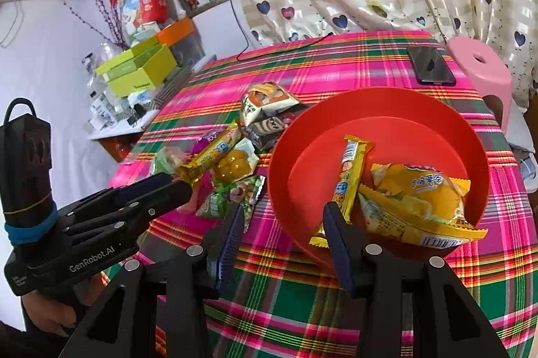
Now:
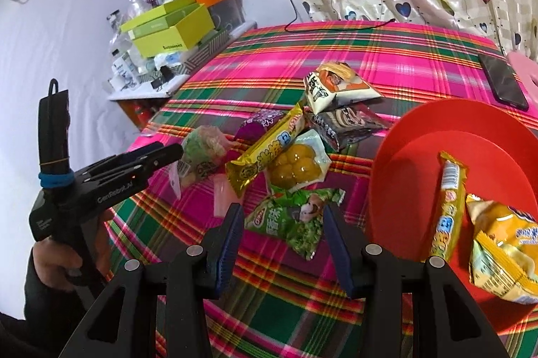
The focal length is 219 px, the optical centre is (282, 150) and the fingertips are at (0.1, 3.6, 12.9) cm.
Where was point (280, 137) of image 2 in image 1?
[218, 146]
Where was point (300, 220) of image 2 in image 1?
[231, 200]
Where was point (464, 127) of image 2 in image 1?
[372, 112]
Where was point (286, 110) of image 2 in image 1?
[228, 127]
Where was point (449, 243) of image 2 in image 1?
[346, 201]
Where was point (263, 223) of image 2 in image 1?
[208, 207]
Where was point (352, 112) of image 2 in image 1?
[278, 120]
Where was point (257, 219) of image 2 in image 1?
[204, 206]
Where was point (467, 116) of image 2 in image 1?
[370, 102]
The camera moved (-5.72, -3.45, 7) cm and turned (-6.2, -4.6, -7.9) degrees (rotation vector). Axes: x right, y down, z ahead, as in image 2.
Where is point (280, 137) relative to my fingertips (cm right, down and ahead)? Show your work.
Same point in image 1: (218, 146)
Lens distortion: small
Without the rotation = (218, 146) rotated by (6.2, 4.6, 7.9) degrees = (239, 115)
Disparity in x = 239 - 280 = -41 px
Pixels from centre = 239 - 282 = -43 px
Depth = (focal length * move right - pixels from centre * move ahead) / disparity = (219 * (-5.72) - (-43) * 7) / (-41) = (-1252.68 - (-301)) / (-41) = -951.68 / (-41) = 23.2 cm
Right of the camera = (x - centre x) * depth / focal length = (280 - 282) * 23.2 / 219 = -0.2 cm
Down from the camera = (y - centre y) * depth / focal length = (137 - 150) * 23.2 / 219 = -1.4 cm
Offset = (right, down, depth) - fingertips = (-0.2, -1.4, 23.2) - (0.1, 3.6, 12.9) = (-0.3, -5.0, 10.3) cm
Between the fingers? no
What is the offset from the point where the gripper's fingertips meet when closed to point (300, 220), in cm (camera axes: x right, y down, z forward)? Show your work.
Same point in image 1: (231, 200)
Lens distortion: small
Without the rotation = (231, 200) rotated by (6.2, 4.6, 7.9) degrees = (245, 169)
Disparity in x = 245 - 300 = -55 px
Pixels from centre = 245 - 282 = -37 px
Depth = (focal length * move right - pixels from centre * move ahead) / disparity = (219 * (-5.72) - (-37) * 7) / (-55) = (-1252.68 - (-259)) / (-55) = -993.68 / (-55) = 18.1 cm
Right of the camera ~ 1.6 cm
Down from the camera ~ 5.9 cm
Offset = (right, down, depth) - fingertips = (1.6, 5.9, 18.1) - (0.1, 3.6, 12.9) = (1.5, 2.3, 5.2) cm
Between the fingers? no
